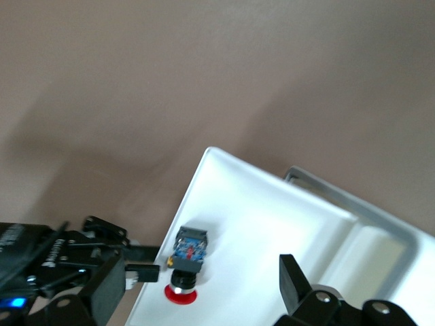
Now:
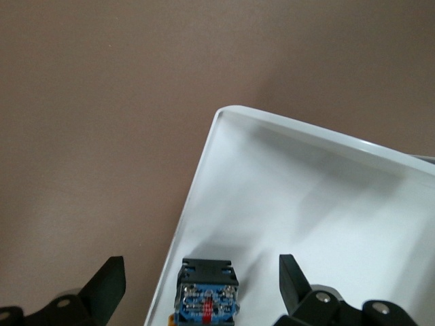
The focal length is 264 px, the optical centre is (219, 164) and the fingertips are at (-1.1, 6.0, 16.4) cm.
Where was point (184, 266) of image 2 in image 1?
[180, 229]
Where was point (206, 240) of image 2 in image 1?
[194, 217]
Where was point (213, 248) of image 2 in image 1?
[198, 222]
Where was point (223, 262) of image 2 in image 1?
[202, 231]
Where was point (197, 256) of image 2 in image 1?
[188, 225]
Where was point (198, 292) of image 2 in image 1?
[186, 242]
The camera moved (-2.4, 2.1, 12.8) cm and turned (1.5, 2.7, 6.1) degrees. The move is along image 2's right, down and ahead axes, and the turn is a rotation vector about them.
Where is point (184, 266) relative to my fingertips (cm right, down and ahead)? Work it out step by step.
In image 1: (180, 229)
Lens distortion: small
Without the rotation = (180, 229) rotated by (-1.5, -2.7, -6.1) degrees = (175, 241)
Parallax in y = 241 - 266 = -25 px
Pixels from centre = 241 - 164 = 77 px
Depth = (focal length * move down - pixels from centre * move ahead) / parallax = (264 * 2.1 - 77 * 12.8) / (-25) = (554.4 - 985.6) / (-25) = -431.2 / (-25) = 17.2 cm
Right of the camera = (x - centre x) * depth / focal length = (184 - 219) * 17.2 / 264 = -2.3 cm
Down from the camera = (y - centre y) * depth / focal length = (266 - 164) * 17.2 / 264 = 6.6 cm
Offset = (right, down, depth) - fingertips = (-2.3, 6.6, 17.2) - (-1.1, 6.0, 16.4) = (-1.2, 0.6, 0.8) cm
Between the fingers? maybe
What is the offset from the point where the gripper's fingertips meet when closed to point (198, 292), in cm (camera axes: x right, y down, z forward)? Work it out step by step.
In image 1: (186, 242)
Lens distortion: small
Without the rotation = (186, 242) rotated by (-1.5, -2.7, -6.1) degrees = (182, 254)
Parallax in y = 254 - 292 = -38 px
Pixels from centre = 254 - 164 = 90 px
Depth = (focal length * move down - pixels from centre * move ahead) / parallax = (264 * 2.1 - 90 * 12.8) / (-38) = (554.4 - 1152) / (-38) = -597.6 / (-38) = 15.7 cm
Right of the camera = (x - centre x) * depth / focal length = (198 - 219) * 15.7 / 264 = -1.2 cm
Down from the camera = (y - centre y) * depth / focal length = (292 - 164) * 15.7 / 264 = 7.6 cm
Offset = (right, down, depth) - fingertips = (-1.2, 7.6, 15.7) - (-1.1, 6.0, 16.4) = (-0.1, 1.6, -0.7) cm
Between the fingers? maybe
